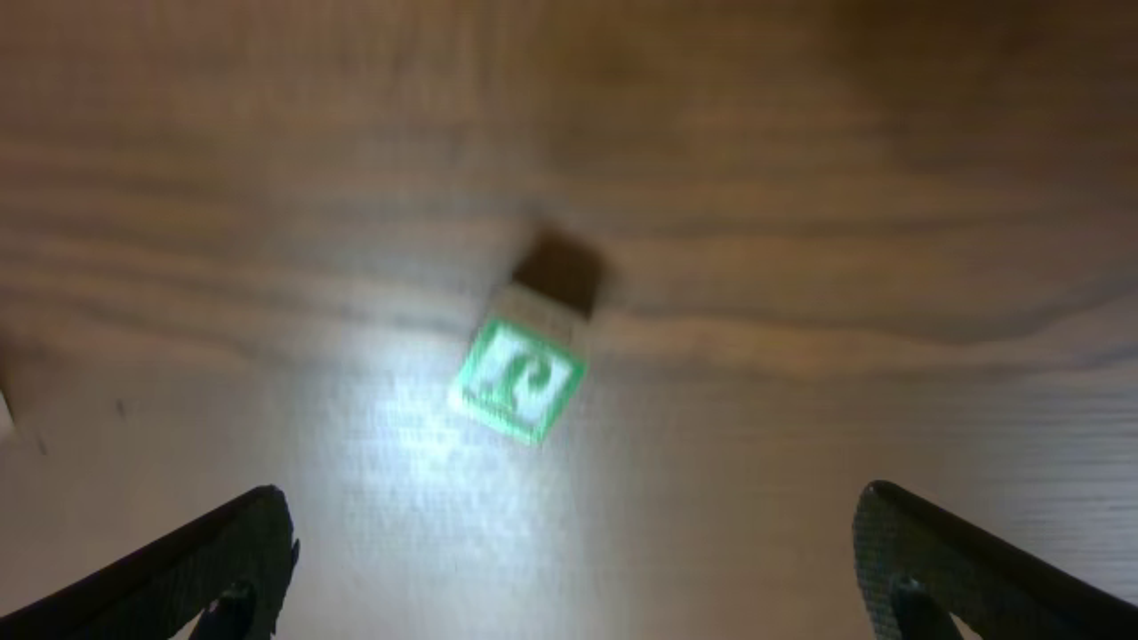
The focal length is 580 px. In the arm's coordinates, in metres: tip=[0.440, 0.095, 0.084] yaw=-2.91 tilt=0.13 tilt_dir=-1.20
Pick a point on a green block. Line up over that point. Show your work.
Green block: pixel (520, 376)
Going straight down, the gripper lands at: (568, 378)
Offset right in the image ≈ -0.013 m
Offset up in the image ≈ 0.001 m
Image right, in the arm's axes = (cos(yaw), sin(yaw)) = (cos(-2.91), sin(-2.91)) = (-0.973, -0.230)
Image up, in the arm's axes = (-sin(yaw), cos(yaw)) = (0.230, -0.973)
Move = offset right · image right + offset up · image up = -0.013 · (-0.973, -0.230) + 0.001 · (0.230, -0.973) = (0.013, 0.002) m
Goal = tip + move = (0.440, 0.095) + (0.013, 0.002) = (0.453, 0.097) m
Distance to move = √(0.013² + 0.002²) = 0.013 m
Lined up to begin with (within 0.02 m)? 0.013 < 0.02, so yes
